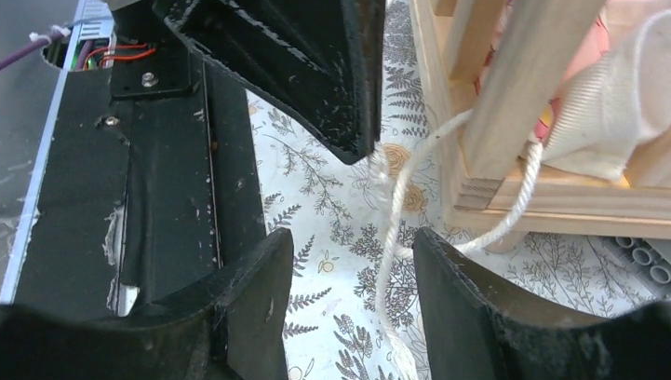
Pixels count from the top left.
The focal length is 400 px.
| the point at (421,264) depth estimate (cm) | 13.0 |
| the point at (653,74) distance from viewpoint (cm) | 13.8 |
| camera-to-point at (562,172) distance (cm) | 18.0 |
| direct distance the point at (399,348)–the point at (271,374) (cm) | 15.3 |
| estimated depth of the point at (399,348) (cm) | 24.8 |
